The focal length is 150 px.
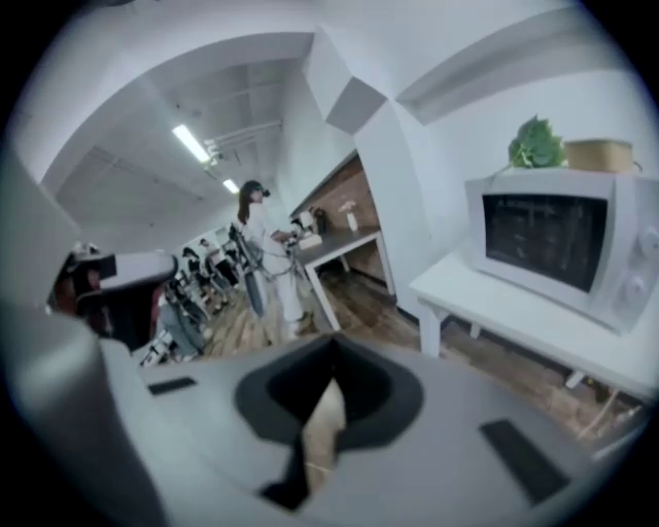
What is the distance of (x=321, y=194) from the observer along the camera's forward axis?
92.73 inches

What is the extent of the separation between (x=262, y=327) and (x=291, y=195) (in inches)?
119.40

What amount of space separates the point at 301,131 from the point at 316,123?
0.512 m

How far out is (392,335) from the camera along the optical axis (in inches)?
45.09

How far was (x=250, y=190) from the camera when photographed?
4.041 feet

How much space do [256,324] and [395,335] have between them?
1.878 meters

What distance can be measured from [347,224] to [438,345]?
69.21 inches

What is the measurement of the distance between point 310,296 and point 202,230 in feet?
17.491

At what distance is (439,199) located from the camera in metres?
0.698

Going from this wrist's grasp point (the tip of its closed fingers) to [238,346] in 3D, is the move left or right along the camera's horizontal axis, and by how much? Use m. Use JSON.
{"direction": "left", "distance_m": 1.213}

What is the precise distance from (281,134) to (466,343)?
3805 mm

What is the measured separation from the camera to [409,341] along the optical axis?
3.363ft

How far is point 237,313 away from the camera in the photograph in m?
2.584

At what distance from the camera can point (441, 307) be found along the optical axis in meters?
0.372

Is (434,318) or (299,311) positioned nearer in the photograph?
(434,318)

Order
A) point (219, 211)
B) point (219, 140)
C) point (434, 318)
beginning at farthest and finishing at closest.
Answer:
point (219, 211) > point (219, 140) > point (434, 318)

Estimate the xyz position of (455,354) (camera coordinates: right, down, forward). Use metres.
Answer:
(0.806, 0.632, 0.758)

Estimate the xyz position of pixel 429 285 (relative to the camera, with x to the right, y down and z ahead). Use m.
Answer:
(0.275, 0.076, 0.394)

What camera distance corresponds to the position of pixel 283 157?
2891 mm

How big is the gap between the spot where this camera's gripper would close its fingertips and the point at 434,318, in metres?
0.502

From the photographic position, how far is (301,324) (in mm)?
1633

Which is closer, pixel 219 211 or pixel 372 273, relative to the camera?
pixel 372 273

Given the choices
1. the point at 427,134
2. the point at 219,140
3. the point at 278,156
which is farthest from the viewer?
the point at 278,156

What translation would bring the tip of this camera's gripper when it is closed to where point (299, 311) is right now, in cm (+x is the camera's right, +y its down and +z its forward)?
(-35.5, 50.1, 145.0)

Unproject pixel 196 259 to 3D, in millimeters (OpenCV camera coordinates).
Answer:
(-2842, 18, 2567)

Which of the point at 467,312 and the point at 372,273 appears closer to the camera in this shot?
the point at 467,312

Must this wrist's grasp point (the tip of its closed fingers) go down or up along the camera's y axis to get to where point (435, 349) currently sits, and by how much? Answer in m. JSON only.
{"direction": "down", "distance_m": 0.310}
